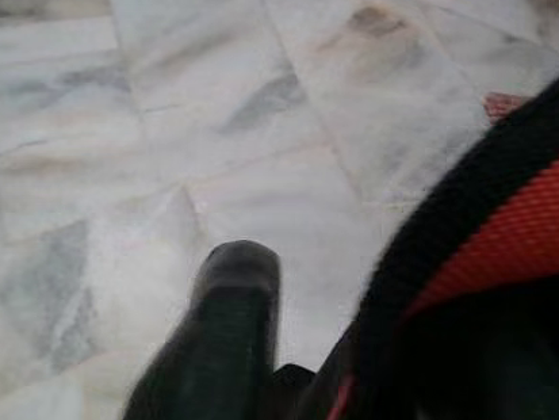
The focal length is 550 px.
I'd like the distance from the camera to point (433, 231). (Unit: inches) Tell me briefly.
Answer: In this image, the depth of point (433, 231) is roughly 2.4 in.
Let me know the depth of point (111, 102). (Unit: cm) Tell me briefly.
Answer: Point (111, 102) lies at roughly 97.3 cm from the camera.
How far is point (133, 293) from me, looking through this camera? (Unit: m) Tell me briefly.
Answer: Along the camera's viewing axis, point (133, 293) is 0.793 m out.
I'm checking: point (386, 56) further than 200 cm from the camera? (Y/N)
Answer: N
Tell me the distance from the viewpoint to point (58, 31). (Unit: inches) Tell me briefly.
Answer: Along the camera's viewing axis, point (58, 31) is 41.7 in out.
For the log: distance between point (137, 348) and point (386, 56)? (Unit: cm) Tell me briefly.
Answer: Point (137, 348) and point (386, 56) are 69.8 cm apart.
